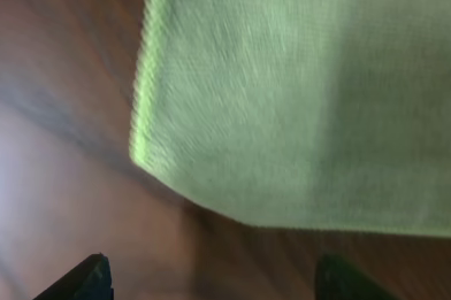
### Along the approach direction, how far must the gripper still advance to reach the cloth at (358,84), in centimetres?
Something like 7.6 centimetres.

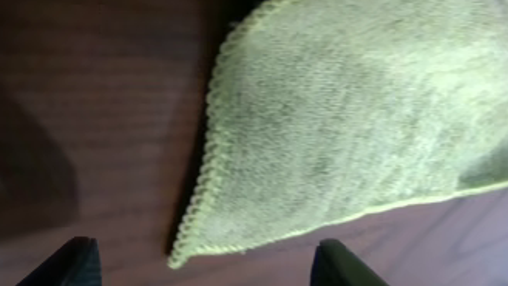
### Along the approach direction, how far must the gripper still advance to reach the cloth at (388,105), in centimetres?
Something like 7.3 centimetres.

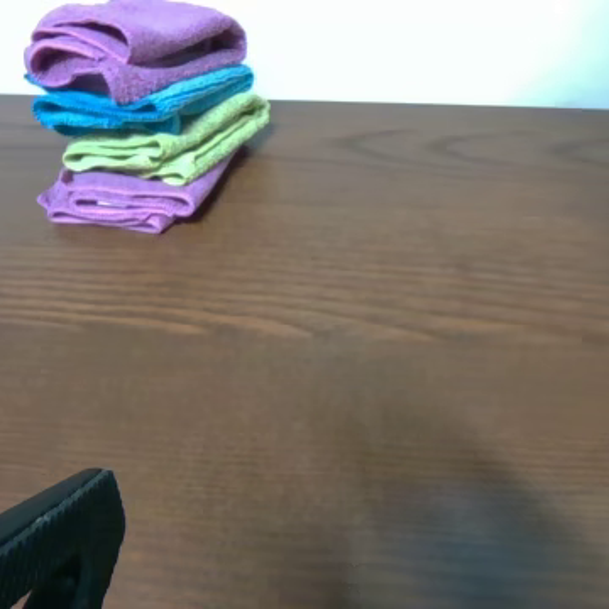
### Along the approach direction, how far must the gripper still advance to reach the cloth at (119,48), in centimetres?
Something like 33.1 centimetres.

